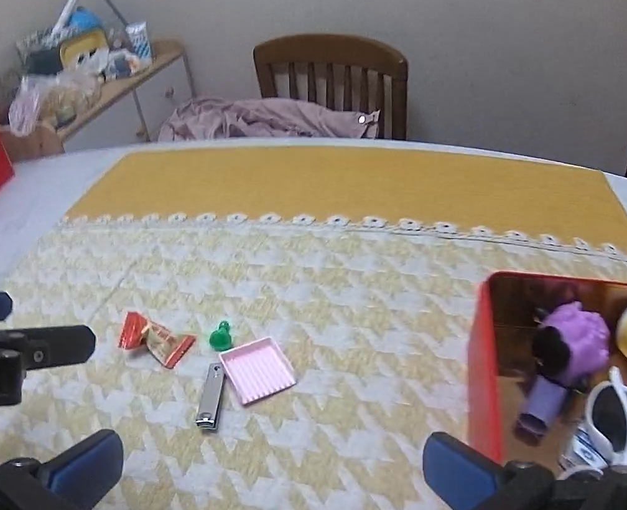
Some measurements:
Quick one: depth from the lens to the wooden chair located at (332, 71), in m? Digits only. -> 1.140
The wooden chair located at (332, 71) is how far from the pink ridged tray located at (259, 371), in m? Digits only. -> 1.001
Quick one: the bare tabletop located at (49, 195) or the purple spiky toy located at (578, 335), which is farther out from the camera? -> bare tabletop
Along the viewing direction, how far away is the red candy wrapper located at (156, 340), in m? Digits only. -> 0.332
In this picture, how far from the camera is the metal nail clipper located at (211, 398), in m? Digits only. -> 0.296
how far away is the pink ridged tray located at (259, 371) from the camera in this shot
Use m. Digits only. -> 0.314
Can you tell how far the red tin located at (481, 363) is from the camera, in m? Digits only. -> 0.253
